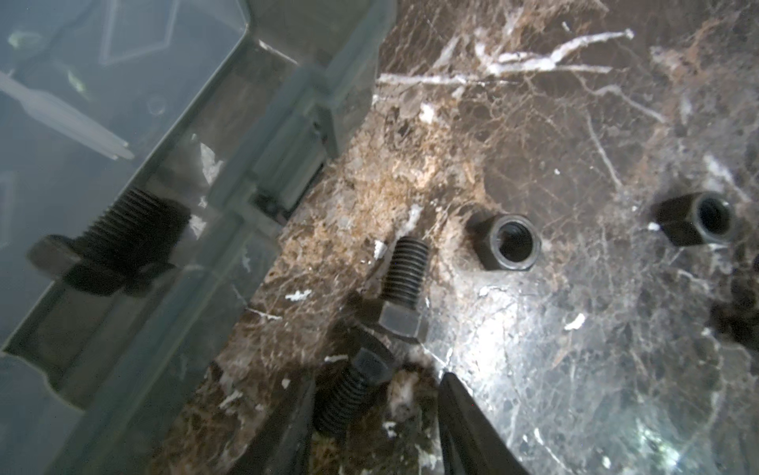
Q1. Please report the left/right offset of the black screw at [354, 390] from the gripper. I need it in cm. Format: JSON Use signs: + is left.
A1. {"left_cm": 0.7}

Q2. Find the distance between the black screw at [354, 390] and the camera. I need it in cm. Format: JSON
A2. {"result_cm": 8.8}

